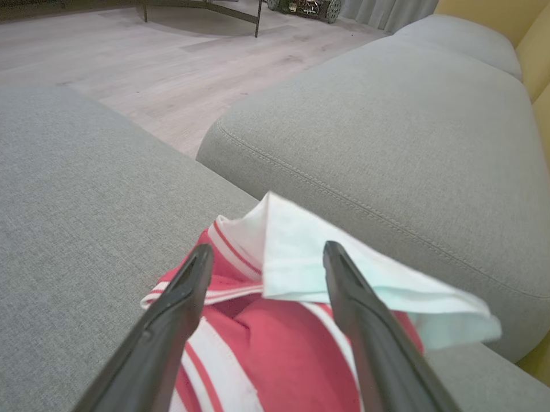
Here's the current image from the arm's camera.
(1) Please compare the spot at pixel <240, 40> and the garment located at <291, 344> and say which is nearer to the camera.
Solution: the garment located at <291, 344>
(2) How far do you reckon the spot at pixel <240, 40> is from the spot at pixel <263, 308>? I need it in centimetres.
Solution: 207 cm
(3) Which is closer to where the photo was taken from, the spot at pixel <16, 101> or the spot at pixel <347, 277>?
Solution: the spot at pixel <347, 277>
